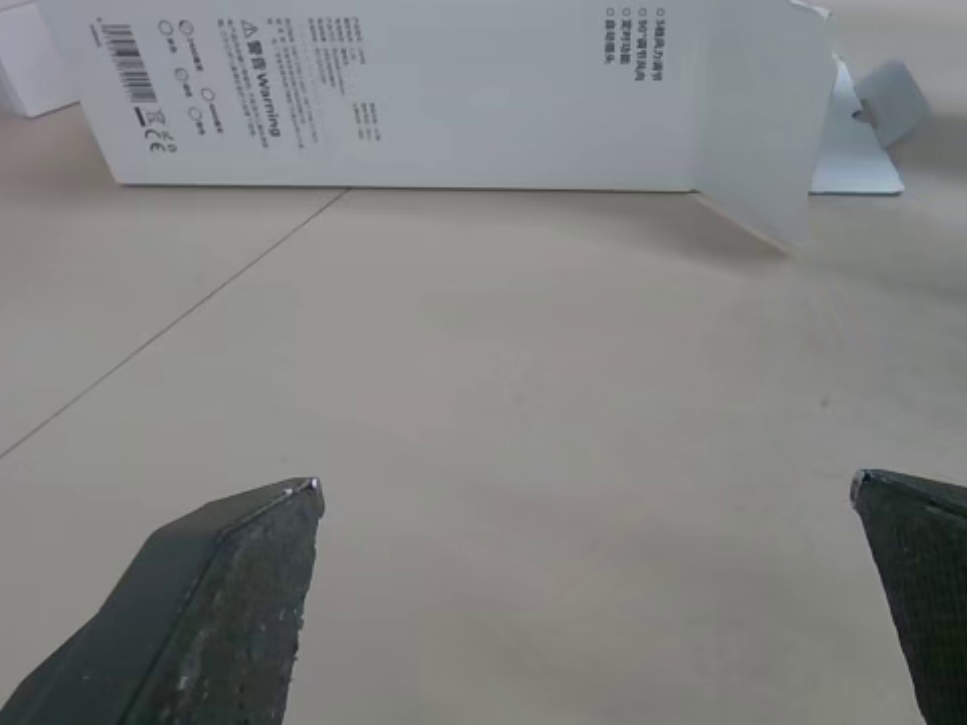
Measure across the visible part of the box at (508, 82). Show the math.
Real size ≈ 29.1 cm
Endpoints: (58, 43), (825, 111)
Size in the image = √((825 − 58)² + (111 − 43)²) = 770 px
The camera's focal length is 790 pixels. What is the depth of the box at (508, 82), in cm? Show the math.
Distance from the camera = focal length × real size ÷ size in the image = 790 × 29.1 ÷ 770 = 29.9 cm
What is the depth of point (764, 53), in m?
0.273
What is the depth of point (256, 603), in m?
0.078
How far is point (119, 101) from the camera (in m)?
0.322
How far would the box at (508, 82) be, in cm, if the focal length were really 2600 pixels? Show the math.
Distance from the camera = focal length × real size ÷ size in the image = 2600 × 29.1 ÷ 770 = 98.3 cm
